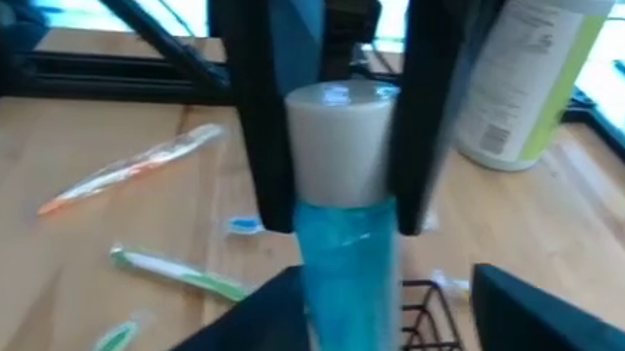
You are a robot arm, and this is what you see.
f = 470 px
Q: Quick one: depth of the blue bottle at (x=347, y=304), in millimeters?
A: 93 mm or so.
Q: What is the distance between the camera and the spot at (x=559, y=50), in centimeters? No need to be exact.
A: 42 cm from the camera.
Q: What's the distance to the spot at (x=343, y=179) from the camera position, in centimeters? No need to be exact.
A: About 9 cm from the camera.
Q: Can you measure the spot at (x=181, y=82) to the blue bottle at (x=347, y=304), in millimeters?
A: Best guess: 507 mm.
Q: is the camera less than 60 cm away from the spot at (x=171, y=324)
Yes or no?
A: Yes
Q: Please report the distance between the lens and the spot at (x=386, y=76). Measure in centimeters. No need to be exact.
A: 63 cm from the camera.
